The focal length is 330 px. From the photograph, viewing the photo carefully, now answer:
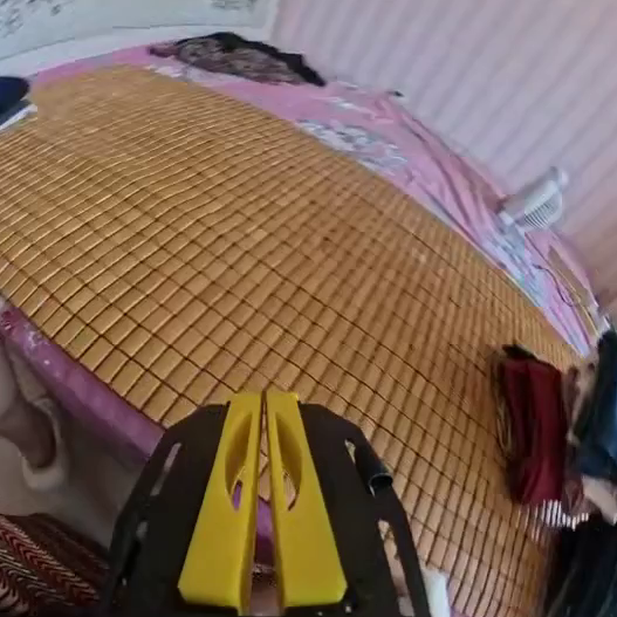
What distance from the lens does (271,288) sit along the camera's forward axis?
479mm

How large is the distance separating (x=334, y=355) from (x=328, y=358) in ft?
0.037

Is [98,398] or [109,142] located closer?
[98,398]

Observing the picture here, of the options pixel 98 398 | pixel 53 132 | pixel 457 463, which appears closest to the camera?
pixel 98 398

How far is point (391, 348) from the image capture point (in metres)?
0.500

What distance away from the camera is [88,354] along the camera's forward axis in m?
0.316

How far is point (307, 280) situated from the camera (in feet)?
1.706

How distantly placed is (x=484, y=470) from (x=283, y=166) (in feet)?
2.318

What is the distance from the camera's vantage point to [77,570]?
1.081ft

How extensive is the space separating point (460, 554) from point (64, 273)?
2.159 feet

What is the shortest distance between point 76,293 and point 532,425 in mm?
697

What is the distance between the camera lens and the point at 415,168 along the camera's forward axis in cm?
107.8

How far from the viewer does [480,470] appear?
1.429 ft

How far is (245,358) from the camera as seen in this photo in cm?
39.1

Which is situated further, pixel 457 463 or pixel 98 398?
pixel 457 463

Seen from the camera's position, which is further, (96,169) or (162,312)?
(96,169)

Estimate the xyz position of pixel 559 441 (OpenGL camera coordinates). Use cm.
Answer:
(43.0, -18.9, -43.5)

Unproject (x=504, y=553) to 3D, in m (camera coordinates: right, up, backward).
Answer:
(0.321, -0.345, -0.363)

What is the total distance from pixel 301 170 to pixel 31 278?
1.934 feet

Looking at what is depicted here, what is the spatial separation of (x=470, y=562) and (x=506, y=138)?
1.959m

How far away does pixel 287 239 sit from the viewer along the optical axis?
56.5 cm

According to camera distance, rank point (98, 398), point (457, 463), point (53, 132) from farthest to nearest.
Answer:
point (53, 132) → point (457, 463) → point (98, 398)

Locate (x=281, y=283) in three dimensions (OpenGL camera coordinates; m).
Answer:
(-0.039, 0.037, -0.493)
